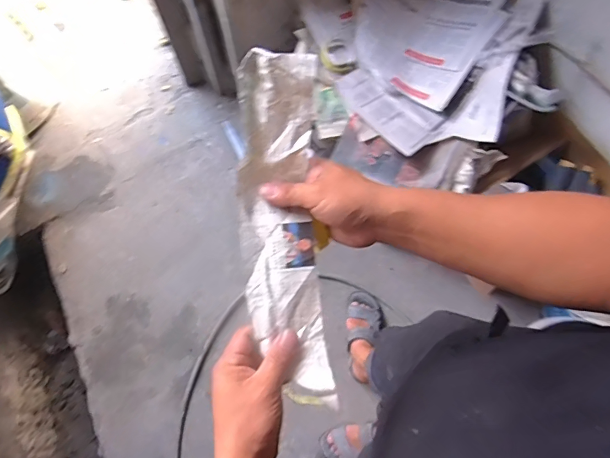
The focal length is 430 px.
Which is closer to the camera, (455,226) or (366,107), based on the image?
(455,226)

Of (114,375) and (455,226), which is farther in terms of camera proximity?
(114,375)

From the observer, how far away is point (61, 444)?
1416mm

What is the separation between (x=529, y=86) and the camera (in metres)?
1.01

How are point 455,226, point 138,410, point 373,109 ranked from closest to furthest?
1. point 455,226
2. point 373,109
3. point 138,410

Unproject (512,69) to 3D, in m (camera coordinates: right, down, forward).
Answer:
(0.492, -0.380, 1.041)

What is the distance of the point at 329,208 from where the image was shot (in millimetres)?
377

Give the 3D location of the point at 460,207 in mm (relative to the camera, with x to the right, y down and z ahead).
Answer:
(134, -18, 375)

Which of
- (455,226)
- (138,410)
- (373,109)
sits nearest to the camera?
(455,226)

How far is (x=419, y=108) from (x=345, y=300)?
608 mm

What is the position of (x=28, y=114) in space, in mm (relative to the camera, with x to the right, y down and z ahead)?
(-986, -409, 1470)

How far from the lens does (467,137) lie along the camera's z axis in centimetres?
108.7

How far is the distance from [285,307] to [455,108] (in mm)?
892

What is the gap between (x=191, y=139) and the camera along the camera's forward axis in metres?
1.52

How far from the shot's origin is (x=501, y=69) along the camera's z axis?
1042mm

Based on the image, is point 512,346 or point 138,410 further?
point 138,410

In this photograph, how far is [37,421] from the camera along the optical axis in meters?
1.37

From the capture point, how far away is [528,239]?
0.36 meters

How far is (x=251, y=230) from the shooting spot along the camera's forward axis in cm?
40.2

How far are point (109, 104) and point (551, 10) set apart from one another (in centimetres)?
146.6

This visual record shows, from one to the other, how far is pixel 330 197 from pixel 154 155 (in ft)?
4.25

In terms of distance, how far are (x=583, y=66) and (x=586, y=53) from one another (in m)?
0.04

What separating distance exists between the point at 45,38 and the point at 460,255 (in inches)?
73.38
